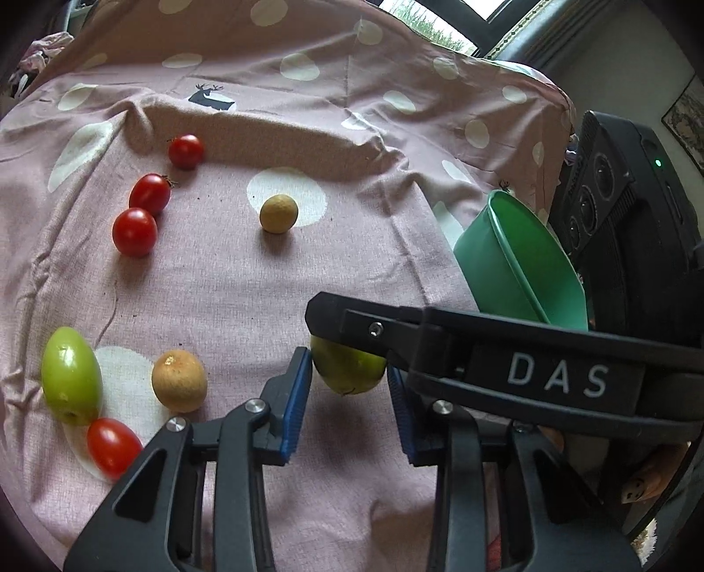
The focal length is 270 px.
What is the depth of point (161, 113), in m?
0.14
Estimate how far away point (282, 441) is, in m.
0.07
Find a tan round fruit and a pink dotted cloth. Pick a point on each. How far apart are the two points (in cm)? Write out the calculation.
Tan round fruit: pixel (278, 214), depth ≈ 16.2 cm
Pink dotted cloth: pixel (263, 299), depth ≈ 14.8 cm
Gap across the image ≈ 5.4 cm
Depth gap = 16.2 − 14.8 = 1.4 cm
Distance = √(gap across the image² + depth gap²) = √(5.4² + 1.4²) = 5.6 cm
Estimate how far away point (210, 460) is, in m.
0.06
